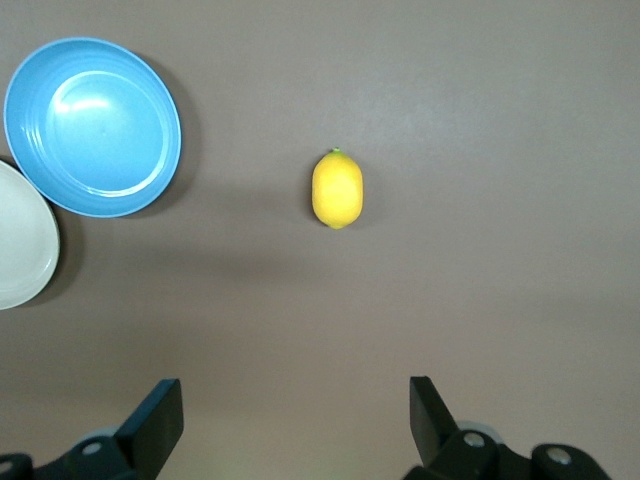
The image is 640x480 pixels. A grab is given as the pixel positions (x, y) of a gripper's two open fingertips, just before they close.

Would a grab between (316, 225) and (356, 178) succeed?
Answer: No

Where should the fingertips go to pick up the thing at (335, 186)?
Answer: [[302, 189], [369, 187]]

